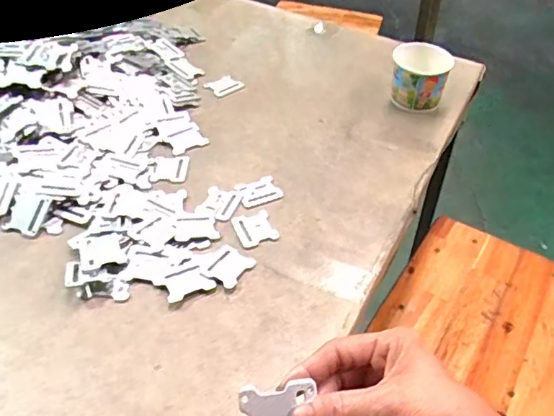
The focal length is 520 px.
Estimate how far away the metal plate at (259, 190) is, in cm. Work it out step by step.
Opposite edges: (241, 204), (282, 190)
True span ≈ 5.6 cm
Span in pixels = sqrt((282 - 241)^2 + (204 - 190)^2) = 43 px
Distance from the camera = focal length * true span / span in pixels = 520 * 5.6 / 43 = 67.7 cm
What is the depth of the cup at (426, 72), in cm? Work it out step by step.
Opposite edges: (421, 41), (421, 112)
True span ≈ 11.0 cm
Span in pixels = 112 - 41 = 71 px
Distance from the camera = focal length * true span / span in pixels = 520 * 11.0 / 71 = 80.6 cm
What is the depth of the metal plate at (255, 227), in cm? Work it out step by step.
Opposite edges: (240, 243), (277, 230)
True span ≈ 4.7 cm
Span in pixels = sqrt((277 - 240)^2 + (243 - 230)^2) = 39 px
Distance from the camera = focal length * true span / span in pixels = 520 * 4.7 / 39 = 62.7 cm
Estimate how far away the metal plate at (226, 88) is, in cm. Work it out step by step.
Opposite edges: (203, 86), (244, 84)
True span ≈ 6.6 cm
Span in pixels = sqrt((244 - 203)^2 + (86 - 84)^2) = 41 px
Distance from the camera = focal length * true span / span in pixels = 520 * 6.6 / 41 = 83.7 cm
